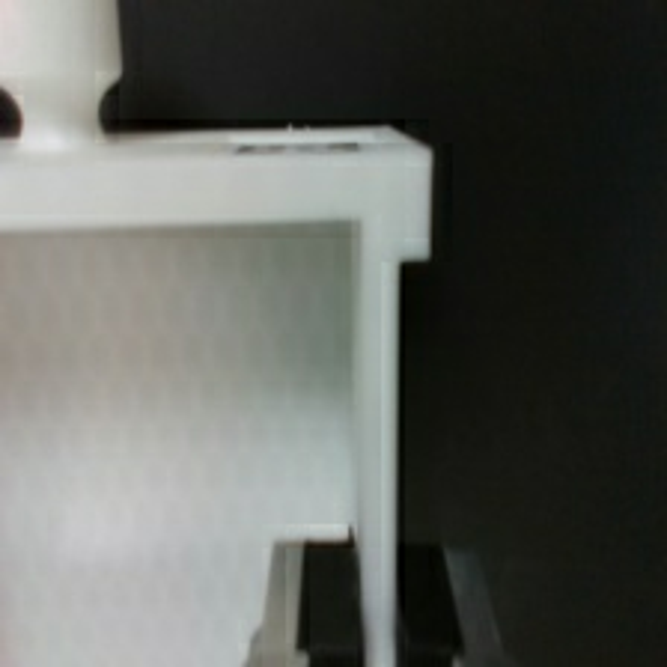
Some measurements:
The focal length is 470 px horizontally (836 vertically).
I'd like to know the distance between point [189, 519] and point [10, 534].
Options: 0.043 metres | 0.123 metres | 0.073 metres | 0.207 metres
0.043 metres
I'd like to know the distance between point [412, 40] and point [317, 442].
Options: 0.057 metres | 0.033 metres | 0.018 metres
0.057 metres
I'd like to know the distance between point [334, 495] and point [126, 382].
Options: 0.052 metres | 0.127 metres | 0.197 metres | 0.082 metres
0.052 metres
